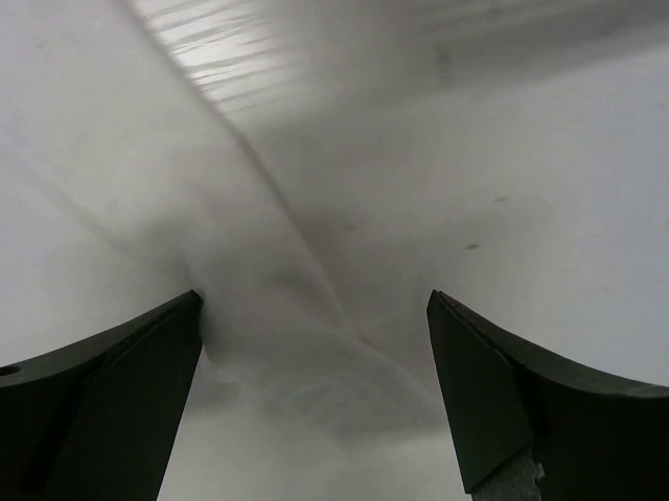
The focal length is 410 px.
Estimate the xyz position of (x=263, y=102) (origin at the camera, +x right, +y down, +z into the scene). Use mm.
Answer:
(-23, -51, 134)

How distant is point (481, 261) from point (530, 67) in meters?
0.07

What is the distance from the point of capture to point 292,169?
142mm

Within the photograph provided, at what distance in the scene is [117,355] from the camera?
8.9cm

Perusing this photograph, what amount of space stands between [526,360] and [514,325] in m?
0.10

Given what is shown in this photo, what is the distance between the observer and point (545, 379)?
0.07 m

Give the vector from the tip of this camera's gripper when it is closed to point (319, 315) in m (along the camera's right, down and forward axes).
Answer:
(0.000, 0.007, 0.012)

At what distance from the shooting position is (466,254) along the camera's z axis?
6.51 inches

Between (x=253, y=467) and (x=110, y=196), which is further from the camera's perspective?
(x=253, y=467)

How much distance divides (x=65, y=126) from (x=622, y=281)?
0.23 m

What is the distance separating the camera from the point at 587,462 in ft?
0.20

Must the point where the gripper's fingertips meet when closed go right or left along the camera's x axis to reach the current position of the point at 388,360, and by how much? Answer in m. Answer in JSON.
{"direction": "right", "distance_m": 0.029}

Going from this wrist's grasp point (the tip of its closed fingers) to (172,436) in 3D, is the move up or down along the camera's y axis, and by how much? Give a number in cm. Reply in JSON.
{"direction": "down", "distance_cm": 3.7}

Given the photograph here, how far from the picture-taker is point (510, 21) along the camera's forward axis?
0.14m

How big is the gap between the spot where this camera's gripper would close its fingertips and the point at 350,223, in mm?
31

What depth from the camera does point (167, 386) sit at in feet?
0.38

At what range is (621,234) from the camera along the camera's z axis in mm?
175

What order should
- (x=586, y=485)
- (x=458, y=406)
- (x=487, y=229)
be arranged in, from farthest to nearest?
(x=487, y=229) → (x=458, y=406) → (x=586, y=485)

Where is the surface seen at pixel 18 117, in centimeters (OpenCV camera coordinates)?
(-9.6, -4.2, 12.3)

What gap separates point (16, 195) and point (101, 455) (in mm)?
93

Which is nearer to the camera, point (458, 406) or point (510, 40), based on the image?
point (458, 406)

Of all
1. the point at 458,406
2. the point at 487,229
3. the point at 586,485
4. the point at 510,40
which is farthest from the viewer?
the point at 487,229

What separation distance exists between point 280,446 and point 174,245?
0.10m

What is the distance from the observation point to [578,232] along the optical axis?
17.1 centimetres

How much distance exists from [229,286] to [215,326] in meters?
0.02

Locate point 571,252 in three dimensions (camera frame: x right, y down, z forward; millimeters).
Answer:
(101, -2, 174)

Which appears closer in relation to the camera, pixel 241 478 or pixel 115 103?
pixel 115 103
